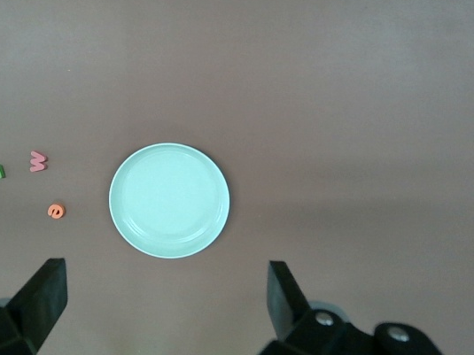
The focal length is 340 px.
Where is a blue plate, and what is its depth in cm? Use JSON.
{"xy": [169, 195], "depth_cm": 58.2}
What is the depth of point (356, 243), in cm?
59.1
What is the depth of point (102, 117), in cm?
56.7
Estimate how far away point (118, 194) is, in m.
0.573
